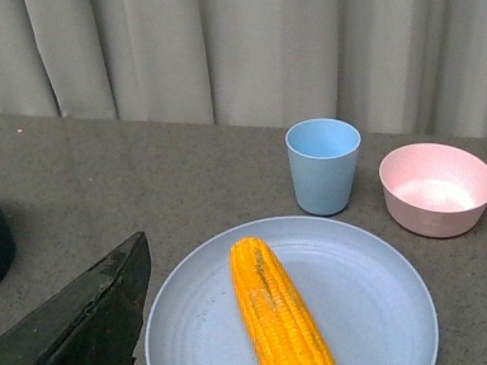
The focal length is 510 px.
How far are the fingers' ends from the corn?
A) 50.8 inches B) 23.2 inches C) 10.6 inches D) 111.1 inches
C) 10.6 inches
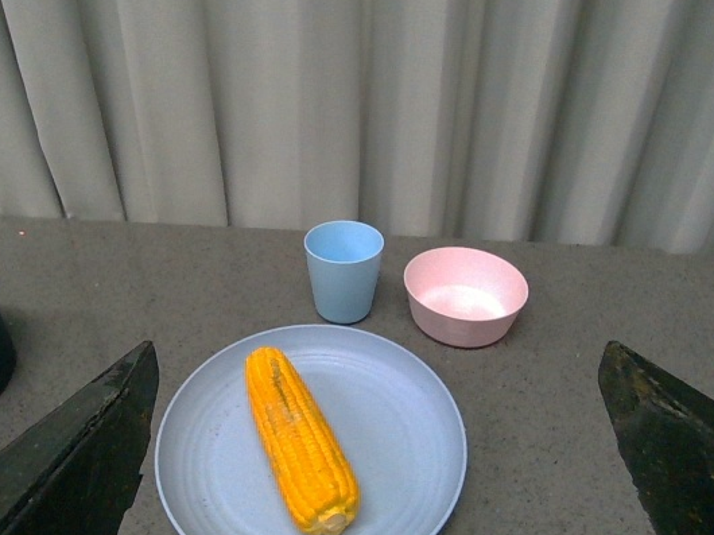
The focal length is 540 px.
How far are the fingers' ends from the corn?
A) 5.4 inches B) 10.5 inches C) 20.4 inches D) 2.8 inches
B) 10.5 inches
